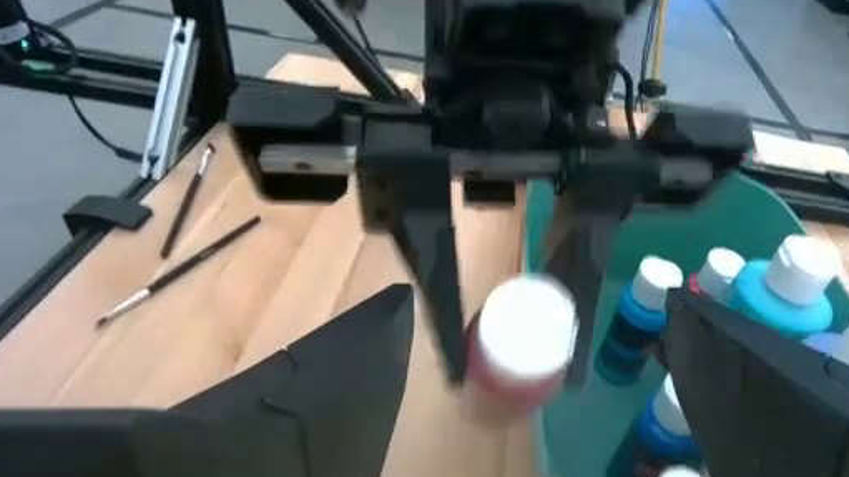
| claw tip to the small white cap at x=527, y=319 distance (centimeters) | 3.9 |
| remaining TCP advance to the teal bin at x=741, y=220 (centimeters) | 28.7 |
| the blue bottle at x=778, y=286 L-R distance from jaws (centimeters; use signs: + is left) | -13.1 |
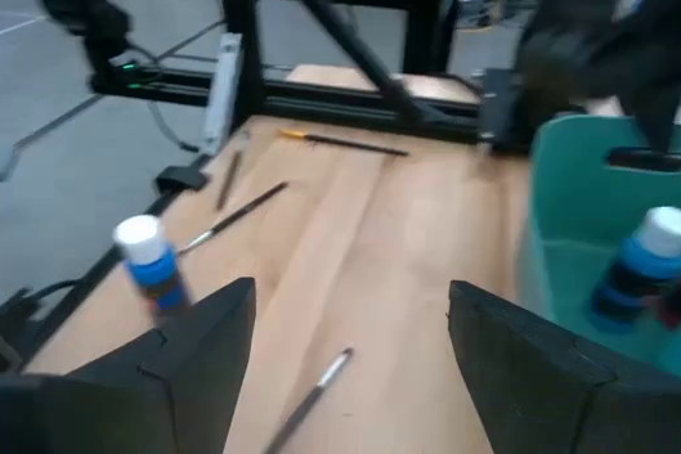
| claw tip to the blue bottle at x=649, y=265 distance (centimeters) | 25.4 |
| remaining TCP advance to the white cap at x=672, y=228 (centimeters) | 13.7 |
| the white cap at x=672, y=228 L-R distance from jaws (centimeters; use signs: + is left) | -20.3 |
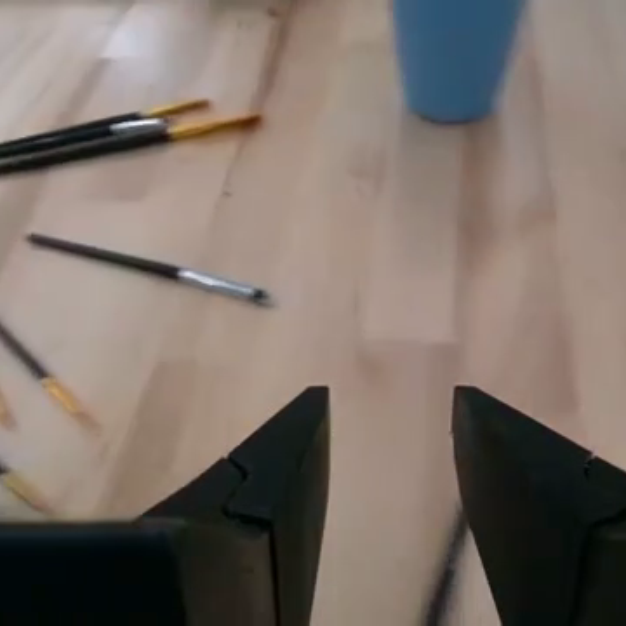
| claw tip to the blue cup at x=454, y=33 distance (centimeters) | 24.4 |
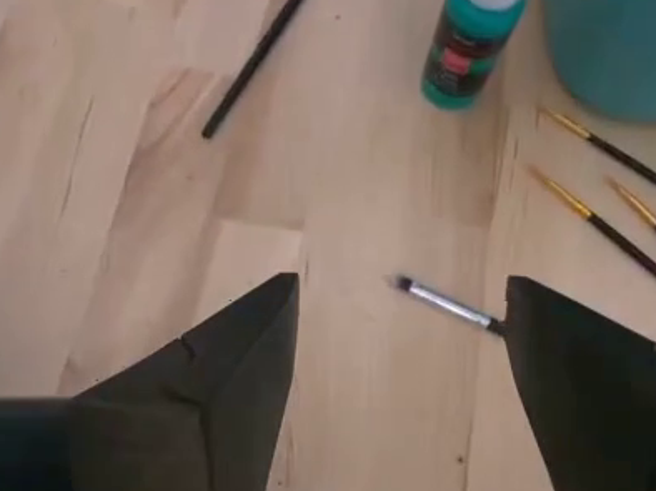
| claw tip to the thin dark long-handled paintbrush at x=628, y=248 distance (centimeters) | 20.6 |
